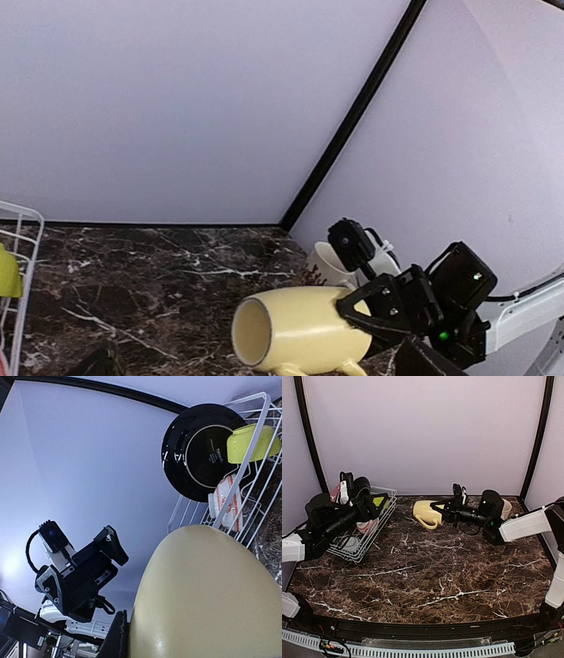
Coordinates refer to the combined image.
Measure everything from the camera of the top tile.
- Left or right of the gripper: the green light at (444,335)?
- Right.
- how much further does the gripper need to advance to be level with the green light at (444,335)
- 15.5 cm.
